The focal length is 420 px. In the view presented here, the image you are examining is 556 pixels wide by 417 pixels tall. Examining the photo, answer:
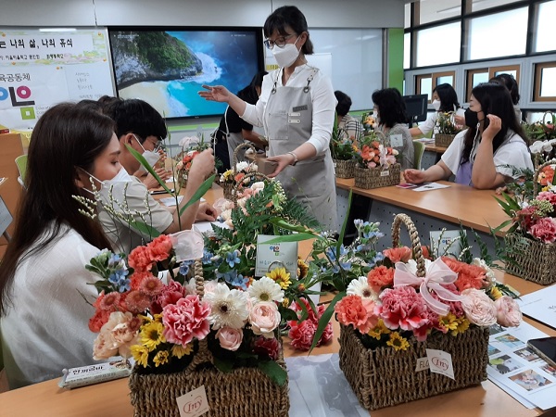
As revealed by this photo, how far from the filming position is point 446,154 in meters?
3.09

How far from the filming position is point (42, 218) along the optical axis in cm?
124

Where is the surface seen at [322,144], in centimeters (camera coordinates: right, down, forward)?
(26, -37, 246)

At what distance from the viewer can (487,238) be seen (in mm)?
2061

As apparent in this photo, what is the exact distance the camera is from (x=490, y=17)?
254 inches

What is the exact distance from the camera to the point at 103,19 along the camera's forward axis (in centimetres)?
526

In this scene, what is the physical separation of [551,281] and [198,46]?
542 cm

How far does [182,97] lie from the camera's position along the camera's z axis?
5887 millimetres

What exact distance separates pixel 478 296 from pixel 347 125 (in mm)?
3742

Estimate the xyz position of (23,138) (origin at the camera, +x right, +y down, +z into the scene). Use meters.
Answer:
(-2.96, -0.81, 4.93)

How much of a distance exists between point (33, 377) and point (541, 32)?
6.94m

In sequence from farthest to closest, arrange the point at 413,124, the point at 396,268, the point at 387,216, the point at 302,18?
1. the point at 413,124
2. the point at 387,216
3. the point at 302,18
4. the point at 396,268

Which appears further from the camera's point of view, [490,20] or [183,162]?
[490,20]

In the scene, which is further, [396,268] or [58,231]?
[58,231]

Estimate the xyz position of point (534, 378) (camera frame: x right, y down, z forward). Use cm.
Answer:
(61, 41, 102)

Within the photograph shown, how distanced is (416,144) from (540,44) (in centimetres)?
348

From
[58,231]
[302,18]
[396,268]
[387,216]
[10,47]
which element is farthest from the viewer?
[10,47]

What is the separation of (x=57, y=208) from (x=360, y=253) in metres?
0.87

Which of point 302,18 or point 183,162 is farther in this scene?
point 183,162

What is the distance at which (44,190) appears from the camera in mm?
1239

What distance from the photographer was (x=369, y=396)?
937 millimetres

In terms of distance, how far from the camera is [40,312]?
1.16 metres

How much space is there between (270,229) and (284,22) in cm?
157
